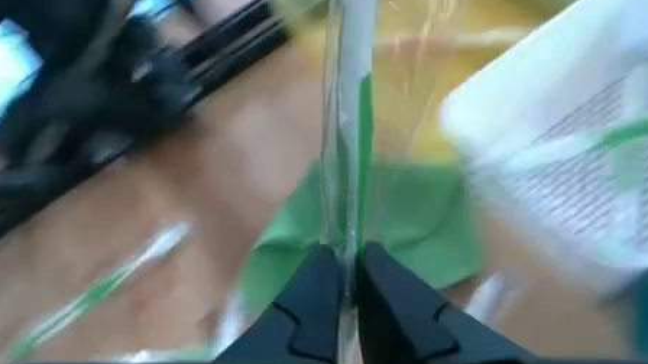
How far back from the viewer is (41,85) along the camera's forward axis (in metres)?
0.246

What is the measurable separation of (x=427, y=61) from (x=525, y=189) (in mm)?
206

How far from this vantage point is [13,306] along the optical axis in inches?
16.34

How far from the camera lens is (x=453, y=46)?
428mm

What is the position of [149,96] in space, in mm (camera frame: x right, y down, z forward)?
(-172, -85, 457)

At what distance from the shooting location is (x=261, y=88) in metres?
0.476

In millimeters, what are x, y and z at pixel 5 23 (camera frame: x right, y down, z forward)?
(-169, -84, 240)

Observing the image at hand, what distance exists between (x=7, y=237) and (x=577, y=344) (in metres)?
0.509

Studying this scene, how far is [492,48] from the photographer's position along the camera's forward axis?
1.357 feet

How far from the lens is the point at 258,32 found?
501mm

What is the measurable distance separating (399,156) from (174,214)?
0.206 m

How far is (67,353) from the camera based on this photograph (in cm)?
37.4

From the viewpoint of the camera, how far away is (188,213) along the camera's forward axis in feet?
1.368

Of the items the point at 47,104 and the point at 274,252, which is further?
the point at 274,252

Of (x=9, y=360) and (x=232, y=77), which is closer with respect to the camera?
(x=9, y=360)

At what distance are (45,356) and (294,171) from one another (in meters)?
0.258

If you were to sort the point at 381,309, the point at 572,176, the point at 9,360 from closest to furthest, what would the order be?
the point at 381,309, the point at 572,176, the point at 9,360
